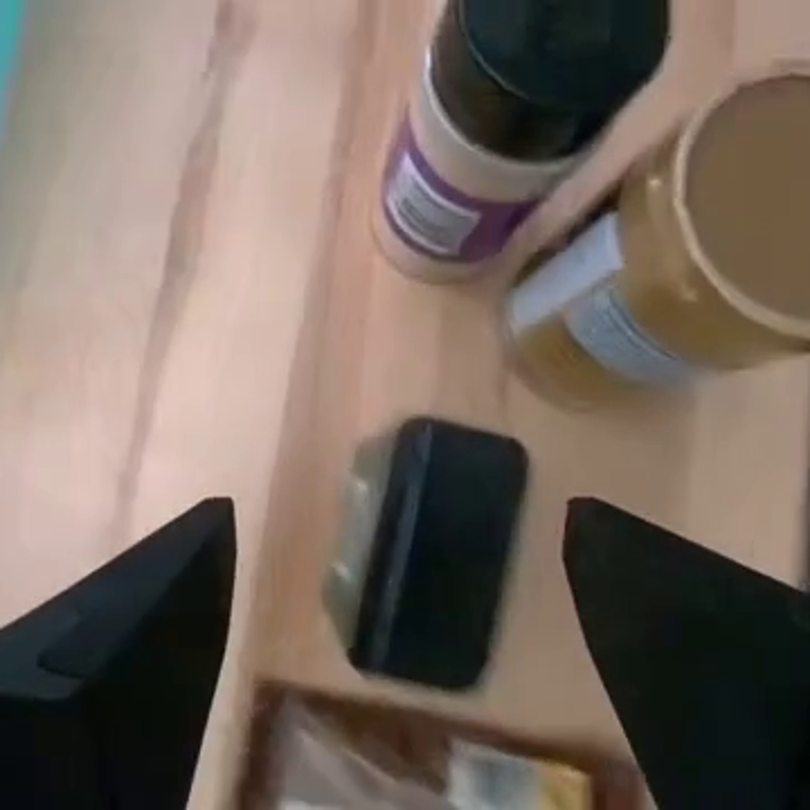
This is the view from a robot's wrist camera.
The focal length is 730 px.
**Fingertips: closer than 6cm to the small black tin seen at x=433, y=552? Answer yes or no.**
Yes

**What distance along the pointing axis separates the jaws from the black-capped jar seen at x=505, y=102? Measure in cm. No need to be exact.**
6cm from the fingertips.

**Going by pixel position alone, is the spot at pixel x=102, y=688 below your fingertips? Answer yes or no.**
Yes.

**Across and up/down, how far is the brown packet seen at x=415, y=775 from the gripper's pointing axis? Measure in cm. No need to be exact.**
Shift 2cm right and 12cm down.

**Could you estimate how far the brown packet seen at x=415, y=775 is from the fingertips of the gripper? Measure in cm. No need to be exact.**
I'd put it at 15cm.

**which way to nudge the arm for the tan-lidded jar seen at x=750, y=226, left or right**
Looks like right.

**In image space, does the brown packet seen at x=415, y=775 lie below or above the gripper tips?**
In the frame, the brown packet seen at x=415, y=775 is below the gripper tips.

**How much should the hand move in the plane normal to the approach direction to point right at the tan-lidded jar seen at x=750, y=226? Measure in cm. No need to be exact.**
The gripper should go 7cm right and 4cm up.

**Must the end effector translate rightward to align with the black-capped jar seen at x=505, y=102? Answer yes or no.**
Yes

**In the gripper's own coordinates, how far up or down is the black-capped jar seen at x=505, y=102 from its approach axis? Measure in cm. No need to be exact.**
It's 6cm up.

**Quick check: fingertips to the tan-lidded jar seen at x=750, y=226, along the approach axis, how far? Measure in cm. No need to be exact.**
5cm or so.

